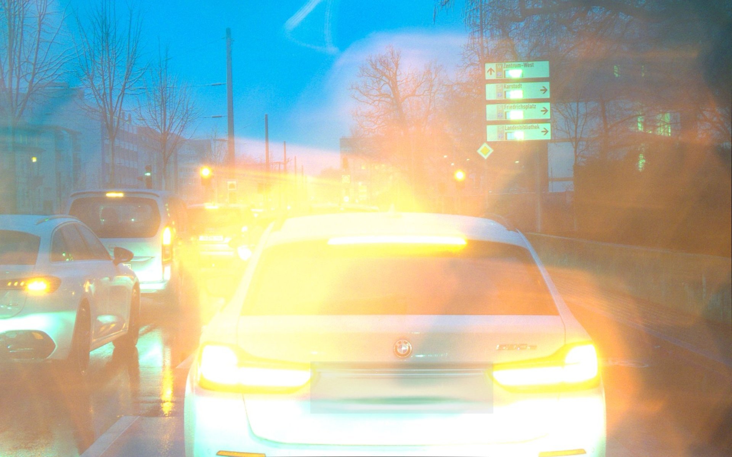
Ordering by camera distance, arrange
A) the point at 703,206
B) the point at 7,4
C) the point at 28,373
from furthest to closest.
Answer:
the point at 7,4 → the point at 703,206 → the point at 28,373

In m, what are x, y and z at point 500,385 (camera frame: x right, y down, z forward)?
(0.52, 0.61, 4.98)

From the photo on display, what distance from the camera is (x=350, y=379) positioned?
501cm

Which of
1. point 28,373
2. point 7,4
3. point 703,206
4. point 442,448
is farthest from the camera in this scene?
point 7,4

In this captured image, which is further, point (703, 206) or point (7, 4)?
point (7, 4)

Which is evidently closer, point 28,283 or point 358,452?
point 358,452

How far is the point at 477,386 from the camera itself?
16.5 ft

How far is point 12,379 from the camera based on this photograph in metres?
10.5

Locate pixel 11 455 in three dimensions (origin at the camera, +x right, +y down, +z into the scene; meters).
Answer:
(-2.79, 1.83, 10.36)

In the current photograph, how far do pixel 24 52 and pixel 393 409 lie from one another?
20745 mm

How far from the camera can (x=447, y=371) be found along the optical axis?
4971 mm

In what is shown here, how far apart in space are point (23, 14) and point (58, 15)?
0.64 metres

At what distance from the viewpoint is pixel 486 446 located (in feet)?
16.4

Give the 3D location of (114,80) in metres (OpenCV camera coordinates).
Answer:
(-6.55, -3.75, 34.31)

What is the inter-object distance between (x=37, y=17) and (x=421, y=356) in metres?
20.2

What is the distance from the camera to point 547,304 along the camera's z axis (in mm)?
5032

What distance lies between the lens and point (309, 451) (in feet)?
16.3

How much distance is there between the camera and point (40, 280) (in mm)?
10597

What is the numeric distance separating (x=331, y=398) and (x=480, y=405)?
569 millimetres

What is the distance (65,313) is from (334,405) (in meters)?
6.21

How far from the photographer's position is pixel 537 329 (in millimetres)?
5009

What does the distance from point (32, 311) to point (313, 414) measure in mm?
6045

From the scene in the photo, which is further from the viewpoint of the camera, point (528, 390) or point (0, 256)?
point (0, 256)
